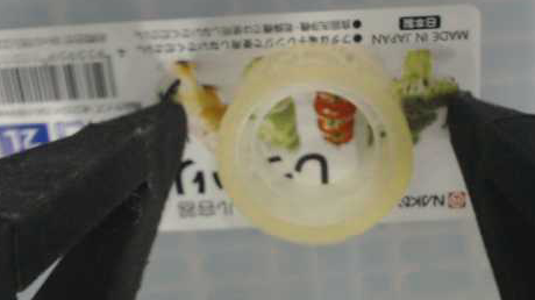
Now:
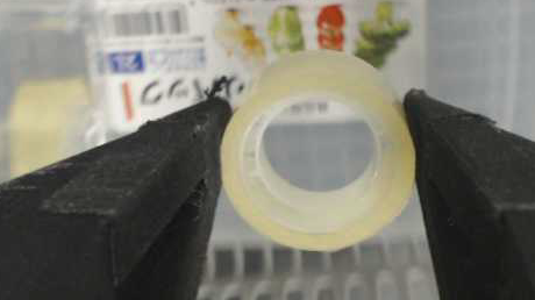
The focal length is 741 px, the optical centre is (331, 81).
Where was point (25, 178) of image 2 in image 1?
on the gripper
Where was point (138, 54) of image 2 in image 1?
[42, 127]
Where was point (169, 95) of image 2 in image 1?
hidden
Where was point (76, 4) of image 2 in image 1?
out of view
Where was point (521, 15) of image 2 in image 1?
out of view
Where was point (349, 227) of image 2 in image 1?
moved
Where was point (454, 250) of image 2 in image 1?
on the gripper
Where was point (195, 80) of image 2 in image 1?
hidden
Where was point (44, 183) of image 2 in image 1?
on the gripper
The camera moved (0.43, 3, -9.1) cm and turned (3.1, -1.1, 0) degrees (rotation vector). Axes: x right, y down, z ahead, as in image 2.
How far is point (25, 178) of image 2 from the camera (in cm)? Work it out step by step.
Match in image 1: it moves with the camera, so can't triangulate
Estimated depth: about 10.7 cm
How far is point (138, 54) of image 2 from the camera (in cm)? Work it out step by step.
Match in image 1: (42, 127)
Lens distortion: small
Corrected for the turn = (42, 127) rotated by (-3.1, 1.1, 0) degrees = (57, 167)
Shift in y = 167 - 54 = 113 px
Pixels from centre = 167 - 81 = 86 px
Depth = (focal length * move down - pixels from centre * move ahead) / shift = (741 * 3 - 86 * (-9.1)) / 113 = (2223 - (-782.6)) / 113 = 3005.6 / 113 = 26.6 cm
